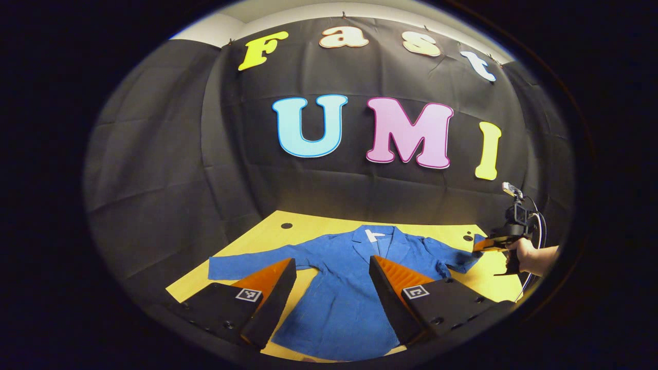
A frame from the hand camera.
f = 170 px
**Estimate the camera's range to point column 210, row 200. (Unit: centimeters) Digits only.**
75.3

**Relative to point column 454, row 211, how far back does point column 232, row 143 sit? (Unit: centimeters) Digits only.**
17.6

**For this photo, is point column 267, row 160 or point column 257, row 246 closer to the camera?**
point column 257, row 246

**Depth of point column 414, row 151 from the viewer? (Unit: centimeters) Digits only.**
57.0

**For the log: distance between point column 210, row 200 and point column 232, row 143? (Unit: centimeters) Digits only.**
39.0

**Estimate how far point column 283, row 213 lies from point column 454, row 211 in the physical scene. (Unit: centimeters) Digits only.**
88.9

